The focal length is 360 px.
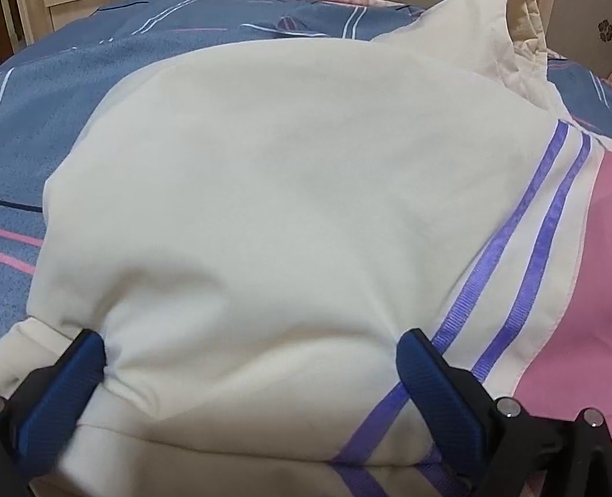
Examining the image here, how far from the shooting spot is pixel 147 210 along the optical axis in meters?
0.10

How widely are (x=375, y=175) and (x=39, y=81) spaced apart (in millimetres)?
280

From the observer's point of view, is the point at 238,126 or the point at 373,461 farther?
the point at 238,126

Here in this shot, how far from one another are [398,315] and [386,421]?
35 millimetres

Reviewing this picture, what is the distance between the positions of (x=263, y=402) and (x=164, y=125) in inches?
3.97

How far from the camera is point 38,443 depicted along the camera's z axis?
0.05 m

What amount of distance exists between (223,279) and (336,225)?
4.2cm

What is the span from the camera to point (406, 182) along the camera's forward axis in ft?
0.42

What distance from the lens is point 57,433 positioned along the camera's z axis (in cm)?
6.5

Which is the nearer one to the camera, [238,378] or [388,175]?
[238,378]

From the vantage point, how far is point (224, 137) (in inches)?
4.75

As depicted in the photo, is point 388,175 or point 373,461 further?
point 388,175

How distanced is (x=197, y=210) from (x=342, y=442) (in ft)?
0.28

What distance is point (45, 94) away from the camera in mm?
211

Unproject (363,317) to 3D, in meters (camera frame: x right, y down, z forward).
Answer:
(0.018, 0.021, 0.109)

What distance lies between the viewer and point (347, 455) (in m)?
0.09

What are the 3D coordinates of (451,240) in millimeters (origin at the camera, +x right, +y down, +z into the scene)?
(54, -3, 124)

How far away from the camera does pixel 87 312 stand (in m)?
0.10

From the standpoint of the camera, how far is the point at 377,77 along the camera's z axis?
0.457 feet

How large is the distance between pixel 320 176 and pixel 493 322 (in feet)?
0.27

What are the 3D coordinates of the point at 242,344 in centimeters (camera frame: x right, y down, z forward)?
(-1.8, 2.8, 10.0)
